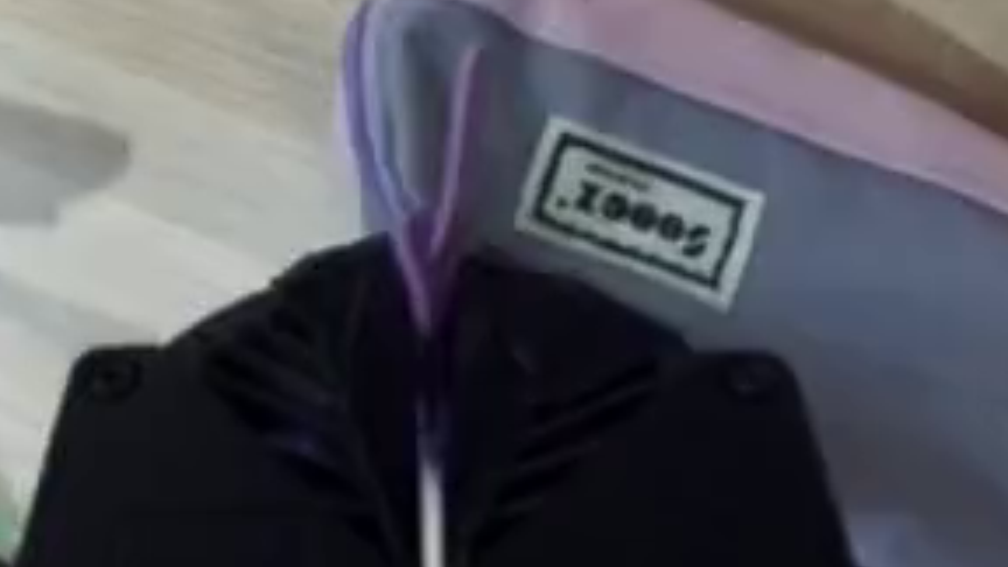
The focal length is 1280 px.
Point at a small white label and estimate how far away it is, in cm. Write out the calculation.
Pixel: (624, 204)
Edge pixels: (529, 170), (748, 252)
Apparent size = √((748 − 529)² + (252 − 170)²) = 234 px
True size ≈ 4.1 cm
Distance = focal length × true size / apparent size = 1280 × 4.1 / 234 = 22.4 cm
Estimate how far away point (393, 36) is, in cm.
21.5
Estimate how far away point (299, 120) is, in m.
0.325
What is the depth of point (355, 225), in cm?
33.8
